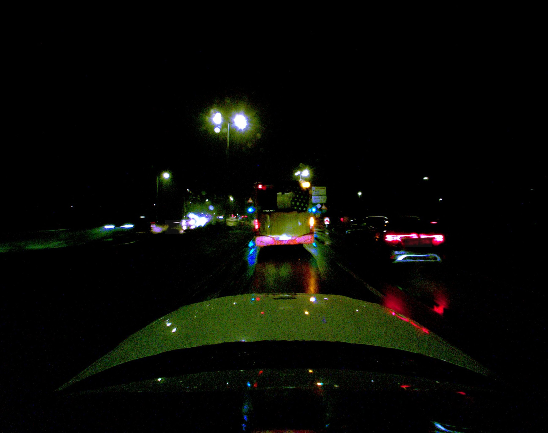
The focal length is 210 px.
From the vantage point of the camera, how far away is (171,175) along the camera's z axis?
163 feet

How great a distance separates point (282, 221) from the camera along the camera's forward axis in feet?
27.0

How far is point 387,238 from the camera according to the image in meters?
5.52

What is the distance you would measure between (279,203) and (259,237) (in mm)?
1581

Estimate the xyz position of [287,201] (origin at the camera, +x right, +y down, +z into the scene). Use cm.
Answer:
(40, -56, 822)

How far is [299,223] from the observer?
8.25m

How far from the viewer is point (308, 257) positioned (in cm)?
777

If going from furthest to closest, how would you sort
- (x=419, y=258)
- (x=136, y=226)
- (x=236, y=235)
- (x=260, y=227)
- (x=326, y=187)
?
(x=326, y=187)
(x=136, y=226)
(x=236, y=235)
(x=260, y=227)
(x=419, y=258)

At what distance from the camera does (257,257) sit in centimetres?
774

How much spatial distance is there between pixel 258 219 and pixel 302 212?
1764mm

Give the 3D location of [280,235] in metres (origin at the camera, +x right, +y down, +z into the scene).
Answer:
(0.13, 0.82, 8.25)

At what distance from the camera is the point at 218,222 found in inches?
568

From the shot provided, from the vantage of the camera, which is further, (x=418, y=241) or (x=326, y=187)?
(x=326, y=187)

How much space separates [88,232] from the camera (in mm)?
18102

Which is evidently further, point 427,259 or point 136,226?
point 136,226

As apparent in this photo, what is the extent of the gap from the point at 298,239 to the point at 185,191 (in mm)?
47761

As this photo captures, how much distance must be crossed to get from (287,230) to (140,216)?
34268 mm

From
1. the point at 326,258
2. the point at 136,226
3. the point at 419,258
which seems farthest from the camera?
the point at 136,226

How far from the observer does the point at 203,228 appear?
11.4m

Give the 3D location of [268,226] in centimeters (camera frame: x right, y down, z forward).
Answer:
(-38, 46, 818)

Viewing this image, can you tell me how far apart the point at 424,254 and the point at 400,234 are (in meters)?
0.74

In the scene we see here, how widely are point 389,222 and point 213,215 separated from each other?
621 cm
